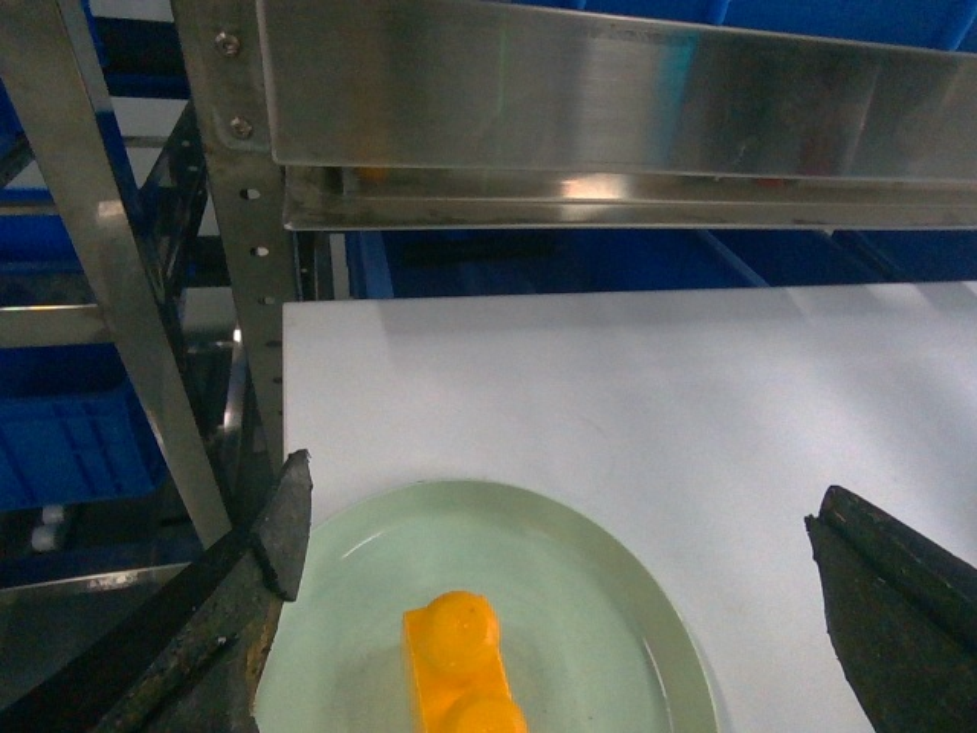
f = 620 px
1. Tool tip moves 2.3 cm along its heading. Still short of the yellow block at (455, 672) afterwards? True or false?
true
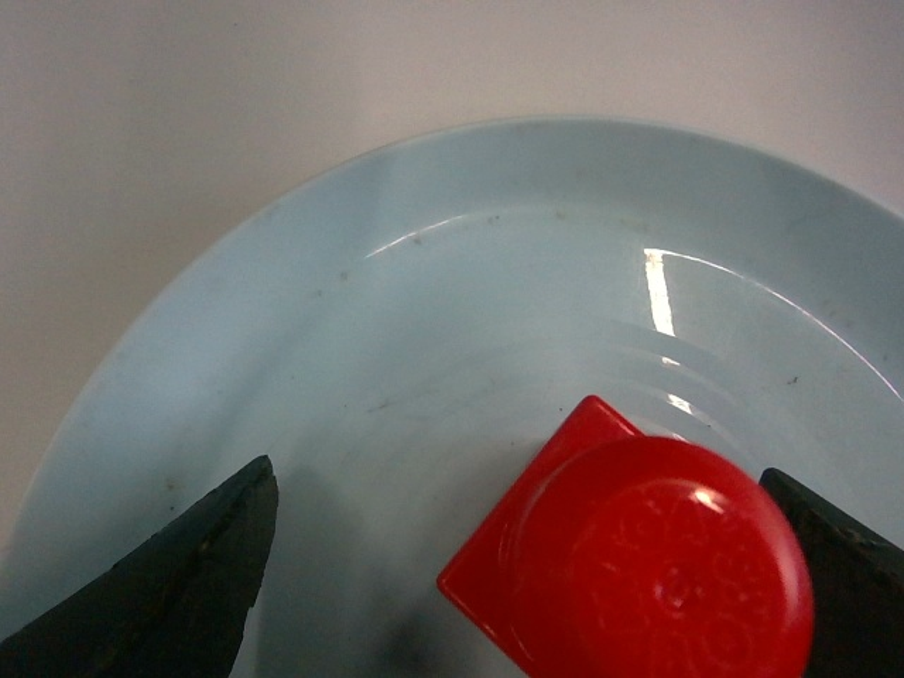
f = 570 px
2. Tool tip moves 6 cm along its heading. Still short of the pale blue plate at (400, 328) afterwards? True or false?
false
